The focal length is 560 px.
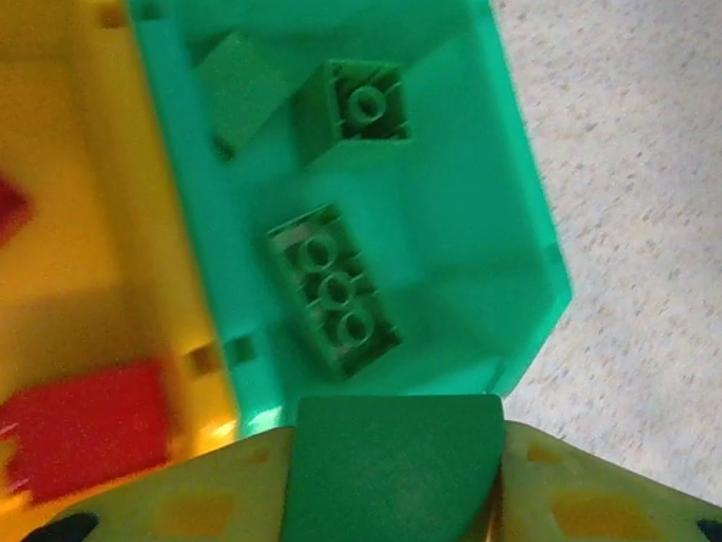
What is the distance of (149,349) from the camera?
6.97 inches

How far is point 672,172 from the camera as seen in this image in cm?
34.8

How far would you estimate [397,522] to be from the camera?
7.1 cm

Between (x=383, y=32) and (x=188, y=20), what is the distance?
76 millimetres

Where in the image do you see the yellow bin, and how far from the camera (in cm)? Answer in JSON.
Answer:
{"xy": [142, 198], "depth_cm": 13.8}

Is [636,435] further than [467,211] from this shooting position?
Yes

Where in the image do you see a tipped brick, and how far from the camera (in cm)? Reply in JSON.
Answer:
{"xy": [241, 91], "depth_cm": 21.2}

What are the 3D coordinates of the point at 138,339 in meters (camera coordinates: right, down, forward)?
(-0.076, 0.023, 0.194)

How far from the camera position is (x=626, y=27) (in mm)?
345

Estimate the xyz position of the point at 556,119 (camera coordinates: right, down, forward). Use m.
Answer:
(0.111, -0.086, 0.308)

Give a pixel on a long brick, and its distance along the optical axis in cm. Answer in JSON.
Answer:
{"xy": [333, 291], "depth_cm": 21.6}

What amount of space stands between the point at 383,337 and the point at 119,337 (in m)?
0.096

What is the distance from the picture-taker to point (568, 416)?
28.8cm

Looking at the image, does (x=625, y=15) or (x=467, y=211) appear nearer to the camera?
(x=467, y=211)

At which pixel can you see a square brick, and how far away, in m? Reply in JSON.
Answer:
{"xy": [366, 105], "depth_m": 0.212}

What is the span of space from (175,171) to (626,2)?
13.29 inches

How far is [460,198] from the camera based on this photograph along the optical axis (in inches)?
8.53

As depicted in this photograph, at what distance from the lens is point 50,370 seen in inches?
7.41

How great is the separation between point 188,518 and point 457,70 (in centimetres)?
17.6

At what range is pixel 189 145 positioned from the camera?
14.1 centimetres

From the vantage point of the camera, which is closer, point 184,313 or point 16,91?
point 184,313
